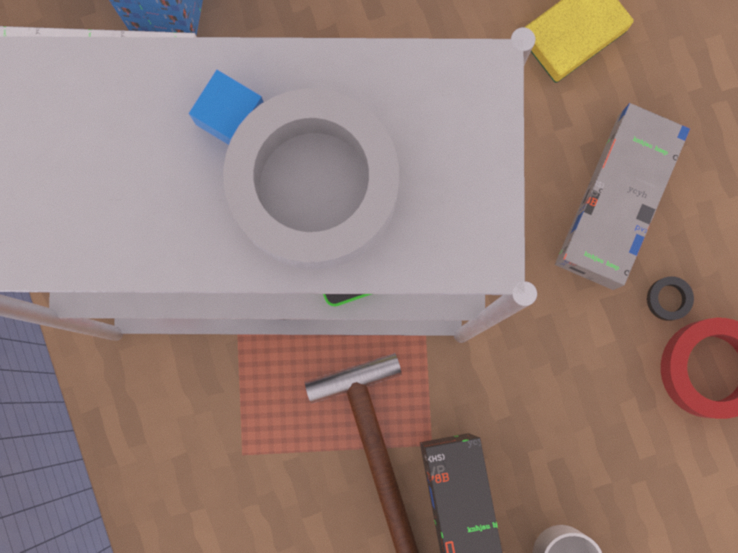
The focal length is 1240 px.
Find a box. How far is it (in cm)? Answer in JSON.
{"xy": [622, 196], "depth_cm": 139.3}
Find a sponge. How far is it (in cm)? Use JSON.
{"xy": [576, 33], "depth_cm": 143.8}
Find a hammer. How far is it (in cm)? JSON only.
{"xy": [371, 436], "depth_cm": 140.7}
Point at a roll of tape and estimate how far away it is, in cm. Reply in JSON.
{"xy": [679, 368], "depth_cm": 139.2}
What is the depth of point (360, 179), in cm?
85.7
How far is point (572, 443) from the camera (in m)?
1.431
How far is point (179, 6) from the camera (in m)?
1.354
